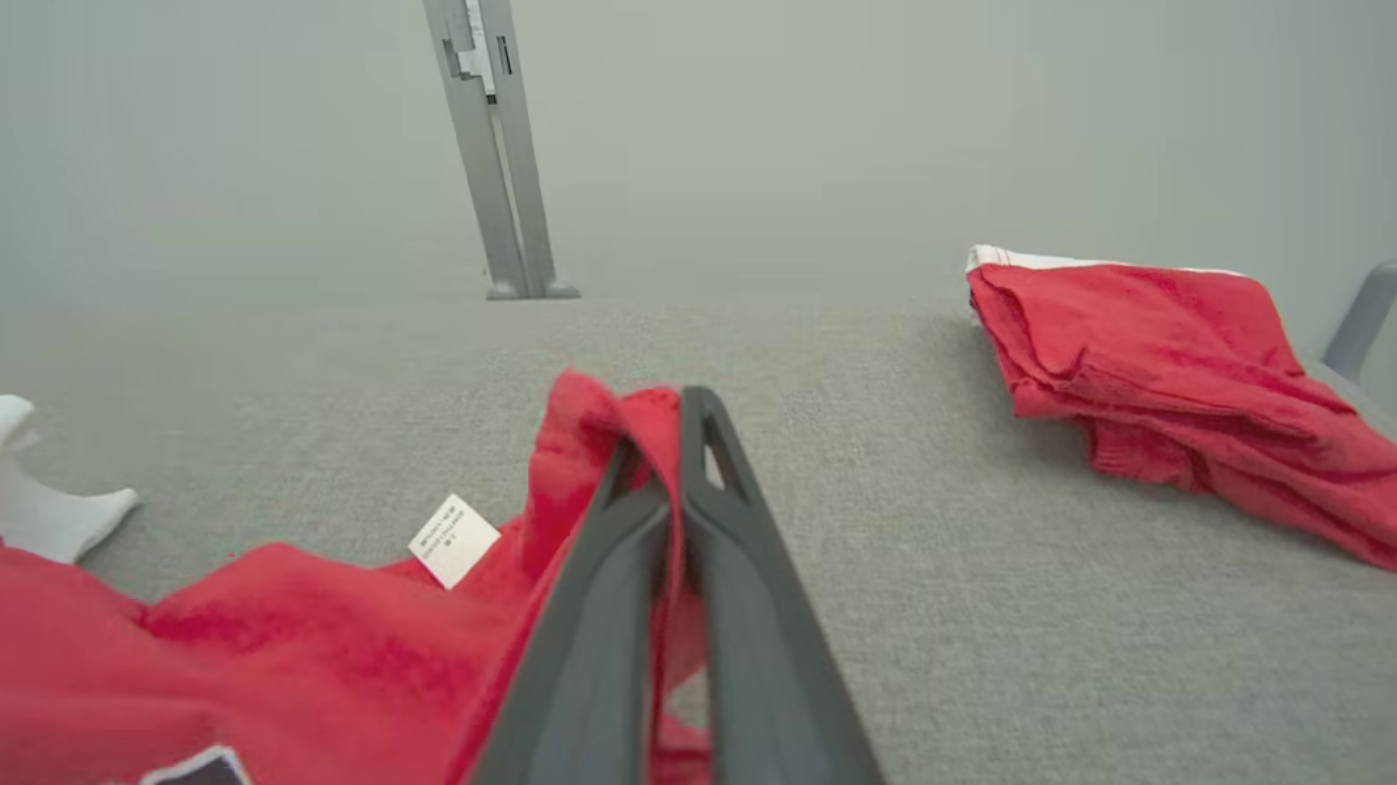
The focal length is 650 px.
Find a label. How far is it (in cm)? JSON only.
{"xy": [455, 537], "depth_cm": 24.6}
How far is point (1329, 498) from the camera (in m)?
0.222
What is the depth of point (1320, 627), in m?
0.208
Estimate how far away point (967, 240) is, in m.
0.697
